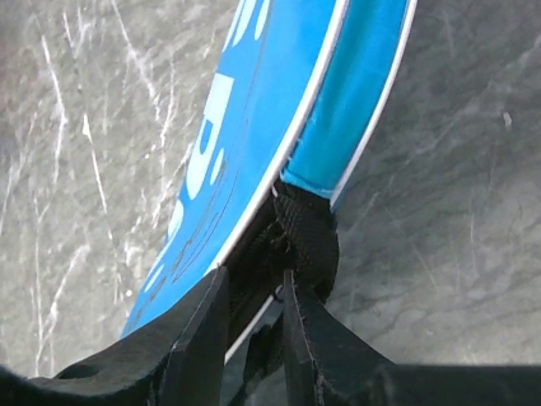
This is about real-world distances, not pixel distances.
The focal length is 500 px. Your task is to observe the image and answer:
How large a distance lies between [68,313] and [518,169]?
16.63 inches

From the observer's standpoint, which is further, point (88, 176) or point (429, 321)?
point (88, 176)

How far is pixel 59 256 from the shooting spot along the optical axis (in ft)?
1.64

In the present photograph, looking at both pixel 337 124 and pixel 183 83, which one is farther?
pixel 183 83

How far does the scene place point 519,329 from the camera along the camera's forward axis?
0.26m

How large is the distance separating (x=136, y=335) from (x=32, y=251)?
49.0cm

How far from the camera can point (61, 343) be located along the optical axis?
0.50 meters

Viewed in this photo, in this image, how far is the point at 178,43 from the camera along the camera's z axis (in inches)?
15.92

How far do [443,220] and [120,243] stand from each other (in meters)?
0.28

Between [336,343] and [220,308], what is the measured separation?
5.9 cm

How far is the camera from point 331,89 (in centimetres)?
14.4

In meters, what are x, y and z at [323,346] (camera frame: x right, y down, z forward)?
(0.009, 0.025, 0.088)

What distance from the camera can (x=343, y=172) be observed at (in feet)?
0.50

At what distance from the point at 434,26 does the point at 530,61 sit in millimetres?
57

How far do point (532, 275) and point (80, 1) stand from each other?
17.65 inches

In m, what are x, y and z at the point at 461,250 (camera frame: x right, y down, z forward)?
(0.107, 0.026, 0.278)

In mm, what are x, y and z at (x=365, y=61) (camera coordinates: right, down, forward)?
(27, -40, 144)

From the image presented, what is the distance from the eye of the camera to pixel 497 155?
0.878 feet

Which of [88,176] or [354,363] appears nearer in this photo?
[354,363]

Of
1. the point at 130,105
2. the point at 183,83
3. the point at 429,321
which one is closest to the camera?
the point at 429,321

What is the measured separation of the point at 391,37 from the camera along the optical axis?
0.14 m

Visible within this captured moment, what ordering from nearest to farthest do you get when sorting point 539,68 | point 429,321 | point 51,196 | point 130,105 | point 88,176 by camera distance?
point 539,68 < point 429,321 < point 130,105 < point 88,176 < point 51,196

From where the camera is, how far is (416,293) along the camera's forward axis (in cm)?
29.2
